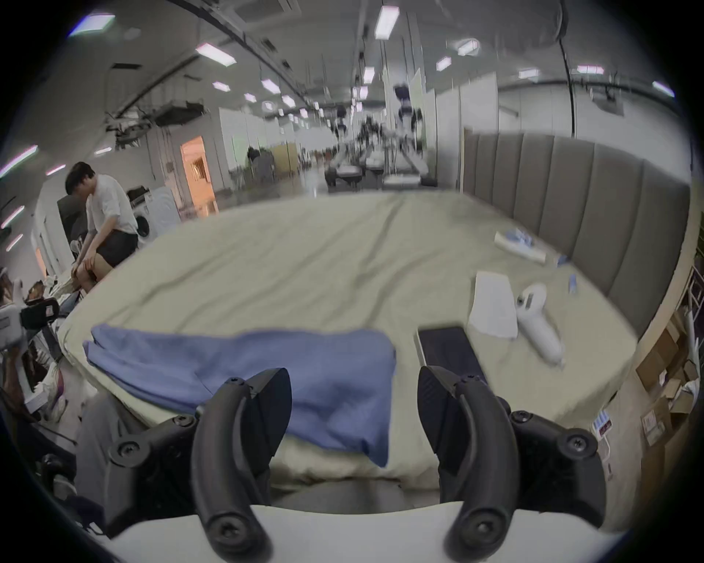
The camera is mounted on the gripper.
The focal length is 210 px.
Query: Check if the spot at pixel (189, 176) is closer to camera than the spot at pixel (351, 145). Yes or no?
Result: no
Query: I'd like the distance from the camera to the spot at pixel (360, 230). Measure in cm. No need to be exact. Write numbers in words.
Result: fifty-eight centimetres
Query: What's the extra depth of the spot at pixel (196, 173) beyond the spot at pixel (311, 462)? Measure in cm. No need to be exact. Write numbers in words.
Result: five hundred eight centimetres
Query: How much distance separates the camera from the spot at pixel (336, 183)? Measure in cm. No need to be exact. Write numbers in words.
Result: three hundred sixty-nine centimetres
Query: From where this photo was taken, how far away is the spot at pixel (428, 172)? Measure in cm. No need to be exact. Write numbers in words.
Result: two hundred thirty-three centimetres
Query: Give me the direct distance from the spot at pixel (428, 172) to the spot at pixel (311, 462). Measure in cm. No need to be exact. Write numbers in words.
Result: two hundred eighty-eight centimetres
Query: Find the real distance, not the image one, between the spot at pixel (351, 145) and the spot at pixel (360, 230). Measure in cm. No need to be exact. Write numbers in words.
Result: three hundred seventy centimetres
